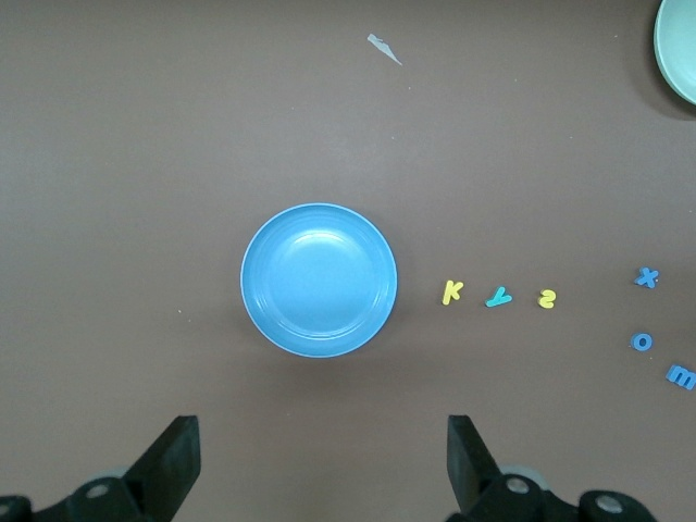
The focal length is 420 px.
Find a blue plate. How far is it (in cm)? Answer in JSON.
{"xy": [318, 265], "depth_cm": 54.9}
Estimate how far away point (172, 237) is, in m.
0.547
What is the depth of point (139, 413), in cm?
57.3
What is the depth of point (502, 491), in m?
0.103
